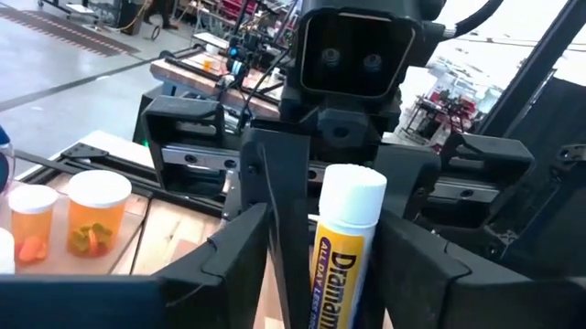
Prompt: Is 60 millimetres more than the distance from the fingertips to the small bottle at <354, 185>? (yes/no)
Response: Yes

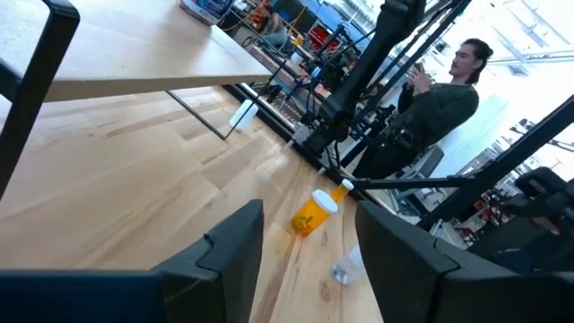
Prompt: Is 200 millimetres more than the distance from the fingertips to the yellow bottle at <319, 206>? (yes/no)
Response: No

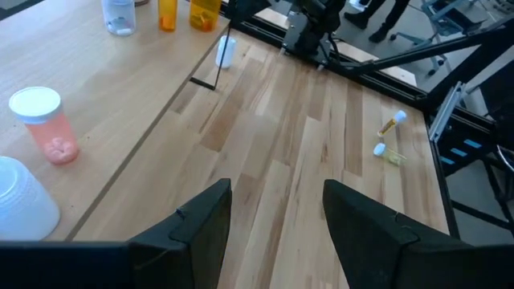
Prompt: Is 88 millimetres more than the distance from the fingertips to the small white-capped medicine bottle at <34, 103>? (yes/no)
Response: No

